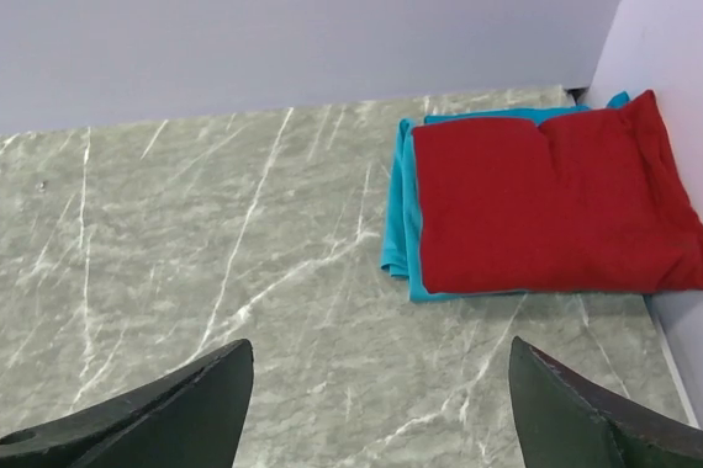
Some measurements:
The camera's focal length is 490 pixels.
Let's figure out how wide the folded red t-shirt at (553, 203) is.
I'd say 0.23 m.
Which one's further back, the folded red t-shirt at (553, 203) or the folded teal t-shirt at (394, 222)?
That would be the folded teal t-shirt.
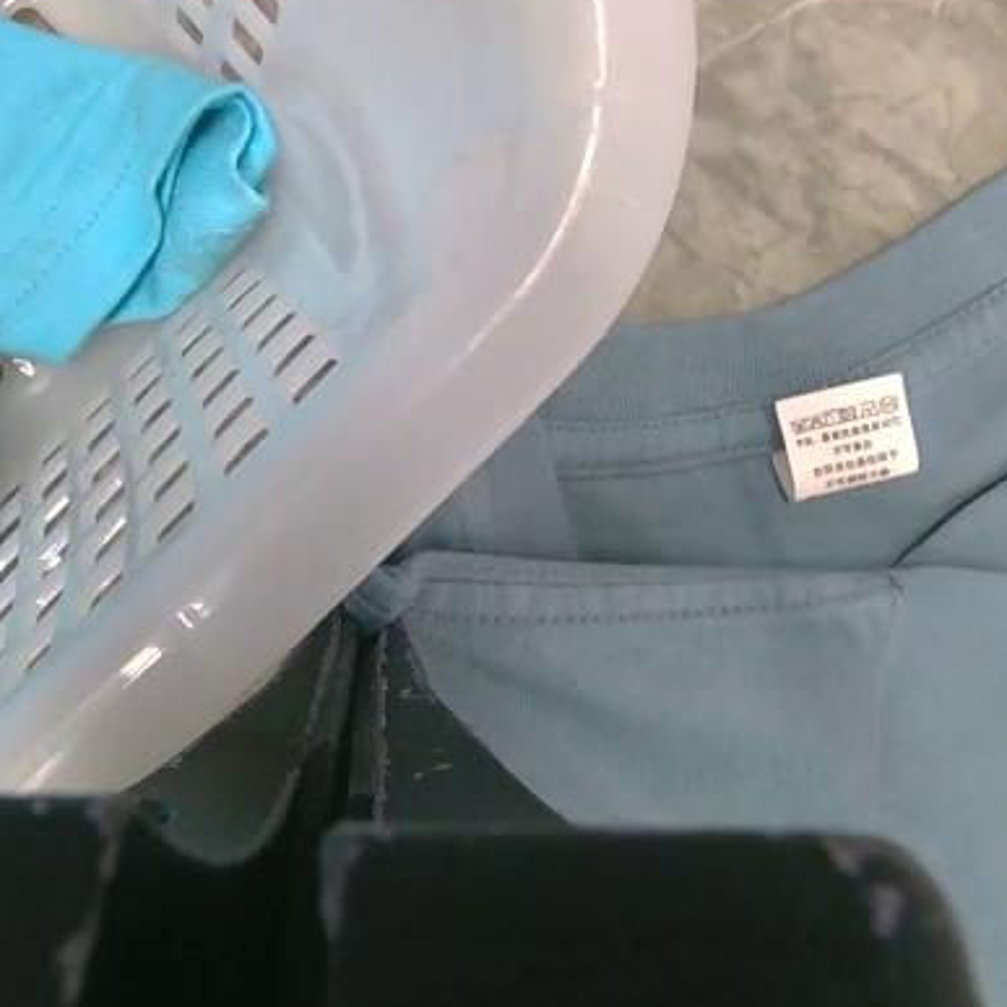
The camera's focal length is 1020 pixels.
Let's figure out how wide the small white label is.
I'd say 0.03 m.
